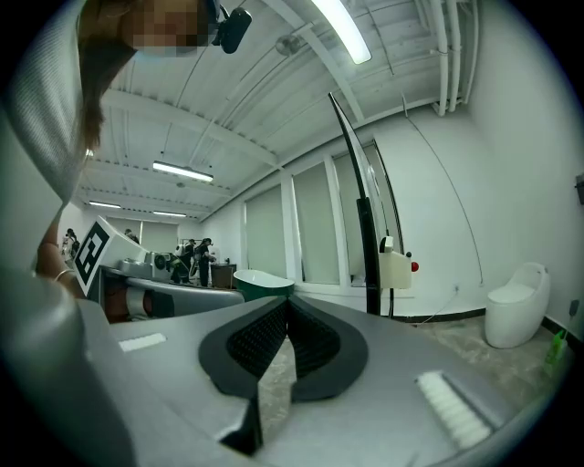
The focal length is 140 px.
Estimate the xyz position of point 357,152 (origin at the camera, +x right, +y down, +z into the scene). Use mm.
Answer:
(281, -324, 492)

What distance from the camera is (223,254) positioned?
410.0cm

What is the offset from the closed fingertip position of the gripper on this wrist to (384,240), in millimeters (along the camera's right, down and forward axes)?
(288, -25, 253)

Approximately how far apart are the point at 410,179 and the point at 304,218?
1.685m

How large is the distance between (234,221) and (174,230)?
2826mm

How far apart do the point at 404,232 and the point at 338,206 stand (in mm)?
952

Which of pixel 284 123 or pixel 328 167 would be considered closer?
pixel 284 123

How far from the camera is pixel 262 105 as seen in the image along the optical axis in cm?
138.9

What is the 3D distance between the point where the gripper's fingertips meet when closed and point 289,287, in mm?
1991

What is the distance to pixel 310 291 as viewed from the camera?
2062 mm

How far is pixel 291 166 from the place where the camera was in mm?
2547

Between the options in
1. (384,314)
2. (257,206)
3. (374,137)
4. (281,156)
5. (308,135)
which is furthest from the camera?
(257,206)

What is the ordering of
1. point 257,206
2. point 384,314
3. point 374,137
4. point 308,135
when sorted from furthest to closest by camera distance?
point 257,206 → point 308,135 → point 374,137 → point 384,314

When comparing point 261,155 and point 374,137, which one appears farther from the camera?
point 261,155

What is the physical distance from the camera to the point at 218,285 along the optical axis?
3294 millimetres

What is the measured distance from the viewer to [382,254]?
1.113 feet

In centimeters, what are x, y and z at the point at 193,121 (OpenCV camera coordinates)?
(-125.7, -144.2, 131.1)

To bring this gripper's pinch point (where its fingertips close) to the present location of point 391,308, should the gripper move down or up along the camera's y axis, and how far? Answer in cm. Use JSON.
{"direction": "down", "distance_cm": 67.9}

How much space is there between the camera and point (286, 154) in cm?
233.2

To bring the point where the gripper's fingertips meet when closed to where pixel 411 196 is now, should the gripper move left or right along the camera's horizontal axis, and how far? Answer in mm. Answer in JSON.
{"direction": "right", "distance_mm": 1447}

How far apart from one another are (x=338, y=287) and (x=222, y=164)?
10.070 ft

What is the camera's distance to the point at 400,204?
1.381 metres

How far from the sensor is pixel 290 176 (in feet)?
8.603

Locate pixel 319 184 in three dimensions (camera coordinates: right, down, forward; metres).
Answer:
(0.517, -0.784, 2.236)

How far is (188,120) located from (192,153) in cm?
85.0

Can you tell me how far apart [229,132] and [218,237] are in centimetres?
353.8
